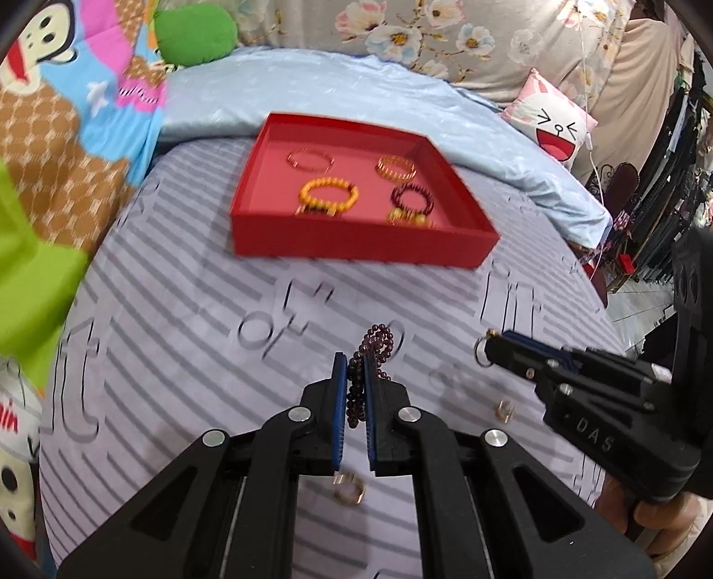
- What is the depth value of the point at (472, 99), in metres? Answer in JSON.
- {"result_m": 0.927}
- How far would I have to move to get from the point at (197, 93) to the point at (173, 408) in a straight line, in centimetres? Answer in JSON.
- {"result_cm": 52.6}
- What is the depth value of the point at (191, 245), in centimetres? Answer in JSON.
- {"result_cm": 21.8}
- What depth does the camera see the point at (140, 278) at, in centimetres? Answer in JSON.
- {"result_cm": 18.4}
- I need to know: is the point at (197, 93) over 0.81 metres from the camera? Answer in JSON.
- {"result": false}
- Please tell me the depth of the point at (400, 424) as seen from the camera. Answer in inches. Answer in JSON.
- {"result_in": 2.9}
